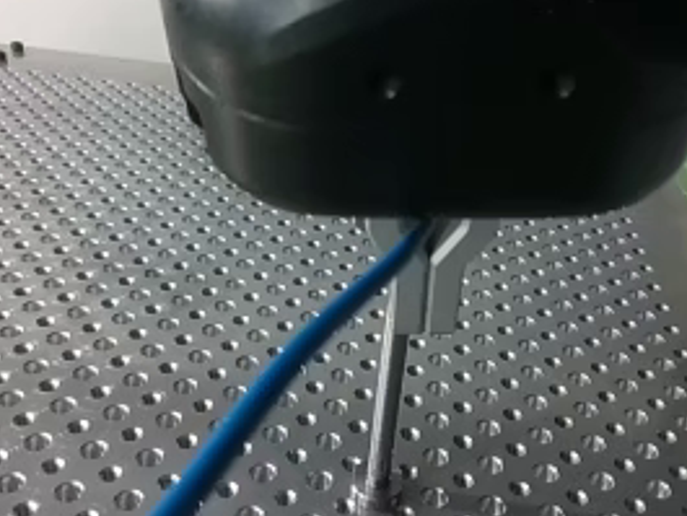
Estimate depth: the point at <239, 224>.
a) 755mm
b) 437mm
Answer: b
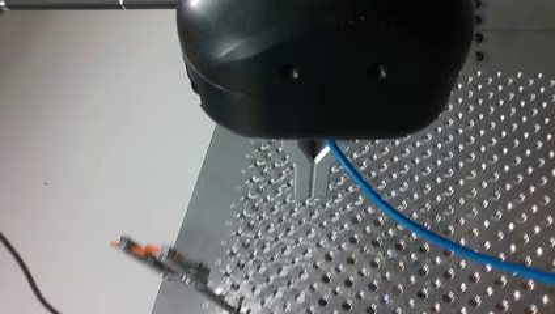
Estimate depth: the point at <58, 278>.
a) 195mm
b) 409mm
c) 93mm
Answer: b
